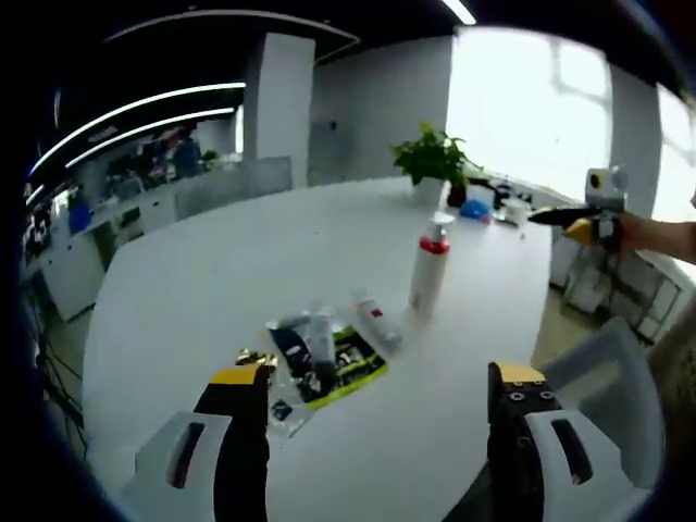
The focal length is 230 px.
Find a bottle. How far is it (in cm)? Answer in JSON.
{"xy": [433, 244], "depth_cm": 30.5}
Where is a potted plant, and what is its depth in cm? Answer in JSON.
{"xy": [433, 160], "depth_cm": 86.6}
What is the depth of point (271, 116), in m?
2.01
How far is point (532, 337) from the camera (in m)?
0.32
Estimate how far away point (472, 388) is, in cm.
24.9
